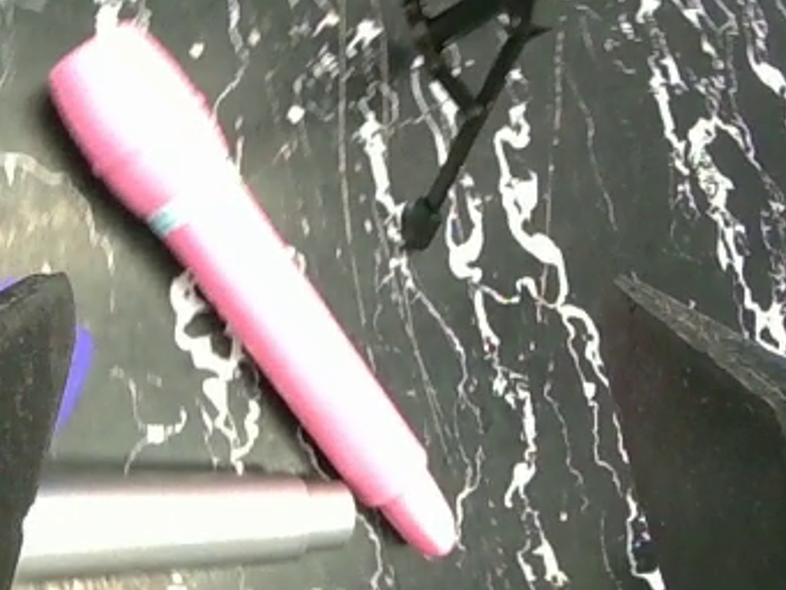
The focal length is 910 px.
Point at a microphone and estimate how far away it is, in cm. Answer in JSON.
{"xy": [146, 132], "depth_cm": 30.8}
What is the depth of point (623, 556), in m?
0.42
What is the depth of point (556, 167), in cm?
44.8
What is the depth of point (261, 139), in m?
0.37
